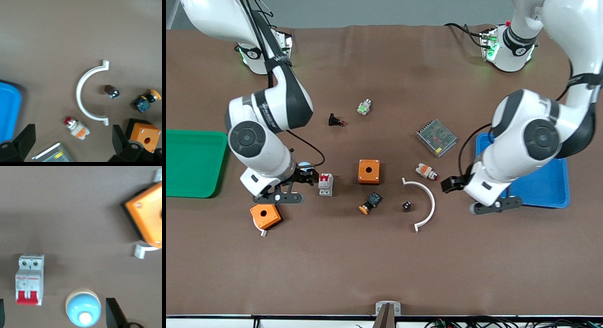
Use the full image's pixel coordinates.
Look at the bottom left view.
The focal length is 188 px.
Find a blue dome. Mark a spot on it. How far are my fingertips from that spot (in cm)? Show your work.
Where the fingertips would meet: at (54, 302), depth ~ 16.4 cm
Blue dome: at (83, 308), depth ~ 31.1 cm
Forward = object depth - fingertip depth = 31.1 - 16.4 = 14.7 cm
Right of the fingertips ~ 3.7 cm
Down from the fingertips ~ 6.3 cm
Total distance = sqrt(forward**2 + right**2 + down**2) = sqrt(14.7**2 + 3.7**2 + 6.3**2) = 16.4 cm
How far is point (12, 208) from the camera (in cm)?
31.8
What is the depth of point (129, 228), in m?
0.328
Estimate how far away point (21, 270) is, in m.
0.290
